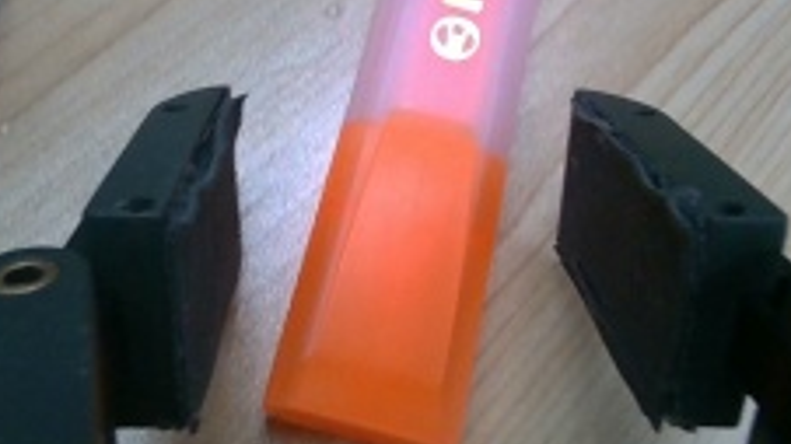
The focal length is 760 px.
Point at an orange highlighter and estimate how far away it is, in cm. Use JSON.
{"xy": [372, 372], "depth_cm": 8.9}
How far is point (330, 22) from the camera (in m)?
0.129
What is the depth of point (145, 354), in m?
0.076
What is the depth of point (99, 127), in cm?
11.6
